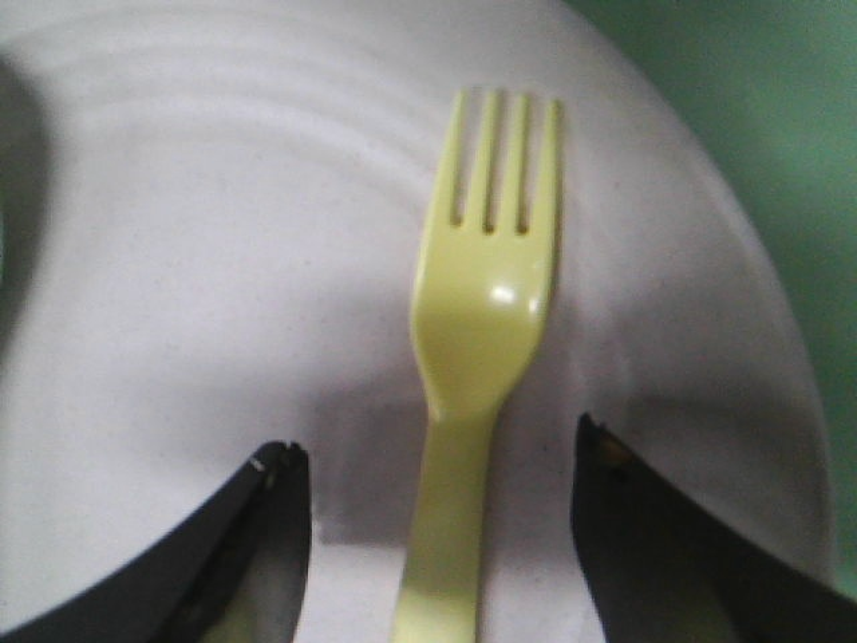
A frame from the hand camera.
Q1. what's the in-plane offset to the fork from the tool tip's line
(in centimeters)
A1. Right by 0.8 centimeters, up by 3.1 centimeters

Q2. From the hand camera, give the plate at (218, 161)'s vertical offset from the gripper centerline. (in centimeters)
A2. Up by 5.2 centimeters

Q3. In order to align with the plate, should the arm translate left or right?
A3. Left

